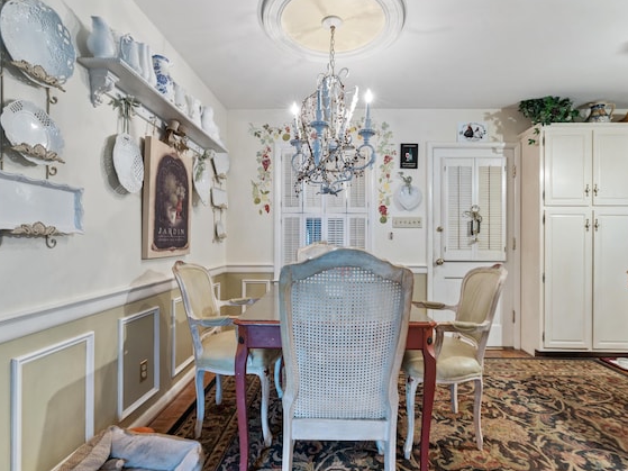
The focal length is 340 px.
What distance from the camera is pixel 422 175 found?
353 centimetres

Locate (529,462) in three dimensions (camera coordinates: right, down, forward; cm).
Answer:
(111, 117, 170)

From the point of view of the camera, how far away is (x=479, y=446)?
181cm

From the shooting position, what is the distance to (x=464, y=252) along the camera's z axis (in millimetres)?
3517

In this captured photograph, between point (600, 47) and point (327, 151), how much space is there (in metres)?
2.12

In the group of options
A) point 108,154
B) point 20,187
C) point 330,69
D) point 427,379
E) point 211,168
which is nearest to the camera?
point 20,187

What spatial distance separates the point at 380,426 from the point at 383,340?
35cm

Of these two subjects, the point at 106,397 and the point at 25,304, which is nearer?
the point at 25,304

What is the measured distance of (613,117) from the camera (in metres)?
3.38

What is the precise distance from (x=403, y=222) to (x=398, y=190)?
1.11ft

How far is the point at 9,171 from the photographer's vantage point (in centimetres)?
126

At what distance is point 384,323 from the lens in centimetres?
131

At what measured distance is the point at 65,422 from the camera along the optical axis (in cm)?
153

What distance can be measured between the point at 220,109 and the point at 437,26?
85.7 inches

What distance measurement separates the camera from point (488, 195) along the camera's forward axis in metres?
3.49

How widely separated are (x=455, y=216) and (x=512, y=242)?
66 cm

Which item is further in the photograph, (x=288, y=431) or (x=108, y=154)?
(x=108, y=154)

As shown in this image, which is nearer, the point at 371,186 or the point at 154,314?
the point at 154,314

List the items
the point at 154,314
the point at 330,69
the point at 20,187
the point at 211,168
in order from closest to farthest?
the point at 20,187
the point at 154,314
the point at 330,69
the point at 211,168

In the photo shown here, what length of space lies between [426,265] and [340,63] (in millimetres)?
2115

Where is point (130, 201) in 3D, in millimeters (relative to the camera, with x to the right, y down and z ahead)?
(-1045, -193, 1993)

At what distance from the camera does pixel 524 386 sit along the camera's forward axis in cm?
256

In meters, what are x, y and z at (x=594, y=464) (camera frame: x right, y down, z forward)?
(1.44, 1.17, 1.67)
